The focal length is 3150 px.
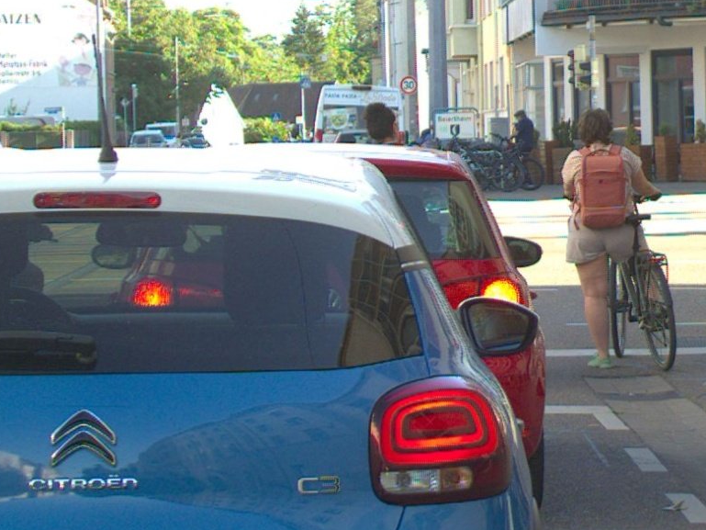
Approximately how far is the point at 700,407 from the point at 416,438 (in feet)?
39.9

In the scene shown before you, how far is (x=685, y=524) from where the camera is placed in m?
12.3

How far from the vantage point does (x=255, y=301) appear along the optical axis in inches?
229

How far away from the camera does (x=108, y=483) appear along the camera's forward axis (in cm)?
561

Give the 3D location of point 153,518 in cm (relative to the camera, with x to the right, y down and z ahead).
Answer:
(-35, 45, 564)

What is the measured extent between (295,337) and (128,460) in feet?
1.20

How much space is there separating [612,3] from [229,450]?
68501 millimetres

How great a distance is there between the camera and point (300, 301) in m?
5.92

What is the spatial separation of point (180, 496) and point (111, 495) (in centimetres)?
12

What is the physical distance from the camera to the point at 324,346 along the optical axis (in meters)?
5.83

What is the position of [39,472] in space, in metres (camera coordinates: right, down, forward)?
(-0.56, 0.36, 5.65)

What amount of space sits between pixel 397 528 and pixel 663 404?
1266 cm

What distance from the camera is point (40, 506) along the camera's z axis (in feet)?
18.7

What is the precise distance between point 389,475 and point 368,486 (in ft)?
0.14

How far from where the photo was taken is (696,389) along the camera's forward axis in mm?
19013

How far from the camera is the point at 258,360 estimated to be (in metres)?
5.79

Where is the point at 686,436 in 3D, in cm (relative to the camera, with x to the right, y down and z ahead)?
(171, 88, 1615)

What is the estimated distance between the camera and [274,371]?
18.8 ft
